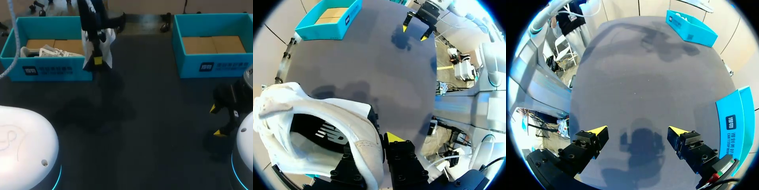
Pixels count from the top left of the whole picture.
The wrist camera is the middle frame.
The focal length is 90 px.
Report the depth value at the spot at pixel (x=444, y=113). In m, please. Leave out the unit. 0.666
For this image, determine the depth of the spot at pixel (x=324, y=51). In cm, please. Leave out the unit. 37.2
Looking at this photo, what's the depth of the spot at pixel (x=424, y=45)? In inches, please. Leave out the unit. 20.0
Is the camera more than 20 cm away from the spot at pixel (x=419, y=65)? yes
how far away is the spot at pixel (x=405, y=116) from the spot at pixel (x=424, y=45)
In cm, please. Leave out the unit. 51.2
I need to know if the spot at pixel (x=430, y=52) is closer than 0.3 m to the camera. no
